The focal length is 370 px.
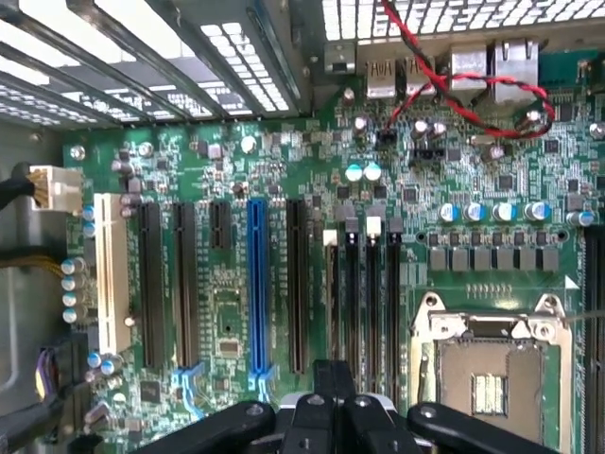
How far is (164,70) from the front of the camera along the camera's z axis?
13.4 centimetres

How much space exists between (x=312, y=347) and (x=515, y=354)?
10.2 centimetres

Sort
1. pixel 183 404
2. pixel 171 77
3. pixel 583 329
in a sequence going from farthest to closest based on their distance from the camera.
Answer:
1. pixel 183 404
2. pixel 583 329
3. pixel 171 77

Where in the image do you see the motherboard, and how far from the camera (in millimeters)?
[228, 323], 205 millimeters

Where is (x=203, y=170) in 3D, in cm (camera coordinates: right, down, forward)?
(-5.4, -3.3, 20.4)

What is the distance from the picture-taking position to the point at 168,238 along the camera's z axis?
0.680ft

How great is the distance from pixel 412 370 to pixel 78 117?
0.215 m

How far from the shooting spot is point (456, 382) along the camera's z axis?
0.188 metres

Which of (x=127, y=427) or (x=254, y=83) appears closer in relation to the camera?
(x=254, y=83)

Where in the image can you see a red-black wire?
(473,77)

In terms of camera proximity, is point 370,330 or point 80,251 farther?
point 80,251

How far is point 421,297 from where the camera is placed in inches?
7.50

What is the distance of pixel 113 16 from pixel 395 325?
170 mm

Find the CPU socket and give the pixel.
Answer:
(492, 370)

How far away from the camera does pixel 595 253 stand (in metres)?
0.173

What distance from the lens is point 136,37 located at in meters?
0.110

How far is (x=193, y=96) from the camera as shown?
16.5cm

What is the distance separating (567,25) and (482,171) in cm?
6.6

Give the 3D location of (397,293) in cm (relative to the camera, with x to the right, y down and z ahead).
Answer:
(4.8, 3.1, 18.8)

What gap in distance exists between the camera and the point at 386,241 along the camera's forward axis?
18.8 centimetres
